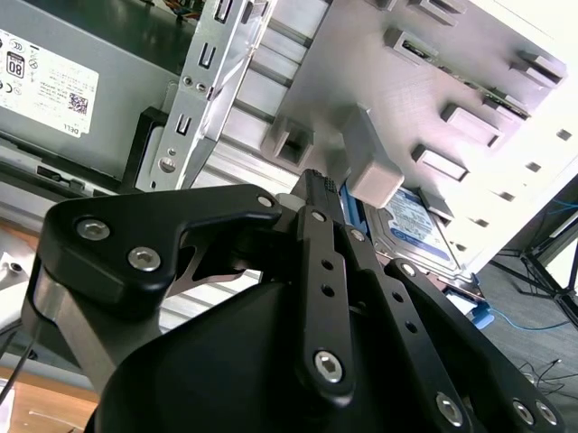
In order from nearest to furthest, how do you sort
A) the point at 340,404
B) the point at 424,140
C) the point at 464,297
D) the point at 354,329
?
the point at 340,404 < the point at 354,329 < the point at 464,297 < the point at 424,140

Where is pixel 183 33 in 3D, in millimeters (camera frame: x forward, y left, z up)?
(273, 80, 139)

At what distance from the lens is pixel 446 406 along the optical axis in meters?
0.065

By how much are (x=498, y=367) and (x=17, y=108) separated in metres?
0.255

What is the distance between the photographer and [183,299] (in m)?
0.494

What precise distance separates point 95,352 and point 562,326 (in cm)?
209.6

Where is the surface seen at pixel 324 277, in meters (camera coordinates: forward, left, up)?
(0.088, -0.009, -0.015)

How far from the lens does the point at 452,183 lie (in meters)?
0.380

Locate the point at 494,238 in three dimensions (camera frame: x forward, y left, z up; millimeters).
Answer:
(425, -248, -29)

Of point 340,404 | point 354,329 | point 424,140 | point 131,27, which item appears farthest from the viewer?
point 424,140

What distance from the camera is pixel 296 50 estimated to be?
325 mm

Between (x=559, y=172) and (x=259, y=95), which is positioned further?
(x=559, y=172)

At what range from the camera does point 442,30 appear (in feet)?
1.000

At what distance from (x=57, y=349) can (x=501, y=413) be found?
10.1 centimetres

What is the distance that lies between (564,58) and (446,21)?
126mm

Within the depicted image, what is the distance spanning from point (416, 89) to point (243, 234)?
0.953 feet

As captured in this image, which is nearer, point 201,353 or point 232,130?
point 201,353

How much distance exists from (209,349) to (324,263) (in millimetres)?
41

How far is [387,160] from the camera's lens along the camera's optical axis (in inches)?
9.38

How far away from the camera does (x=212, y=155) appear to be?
1.256ft

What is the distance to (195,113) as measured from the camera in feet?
0.603

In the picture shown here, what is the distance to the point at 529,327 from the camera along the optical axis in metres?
1.639

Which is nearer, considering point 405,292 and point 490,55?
point 405,292
